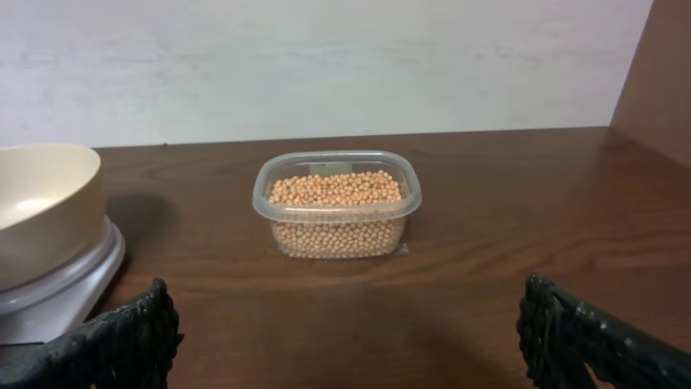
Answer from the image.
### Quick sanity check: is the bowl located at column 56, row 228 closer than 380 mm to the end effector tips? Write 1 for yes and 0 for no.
1

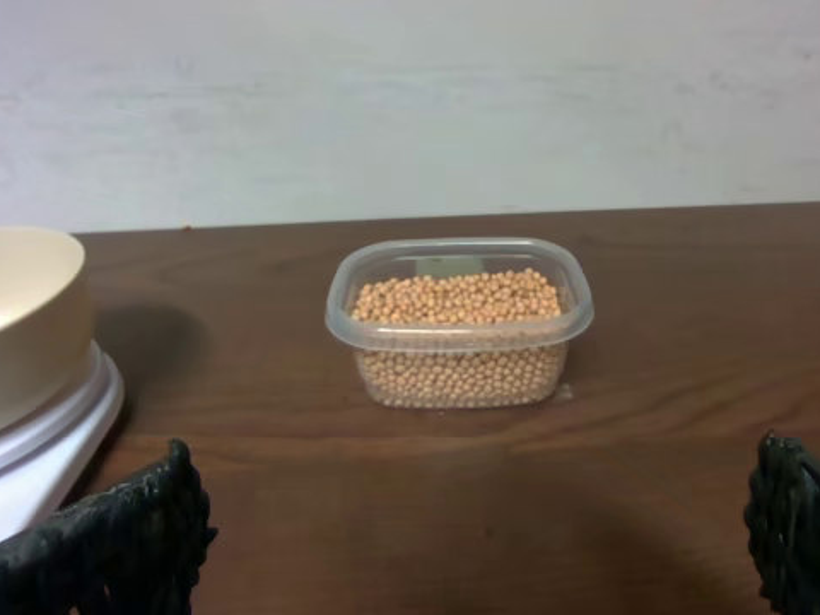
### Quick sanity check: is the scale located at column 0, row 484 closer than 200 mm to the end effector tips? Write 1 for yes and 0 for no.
0

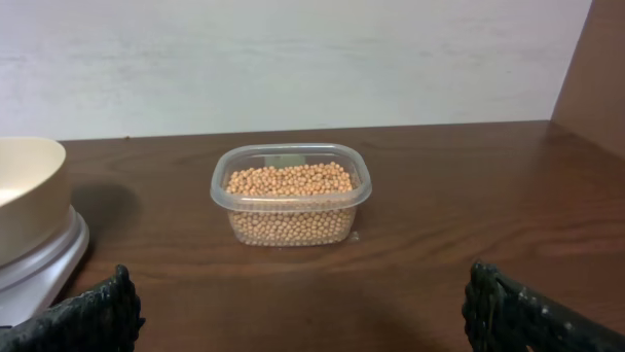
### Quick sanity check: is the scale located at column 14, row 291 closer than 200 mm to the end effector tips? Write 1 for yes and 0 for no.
0

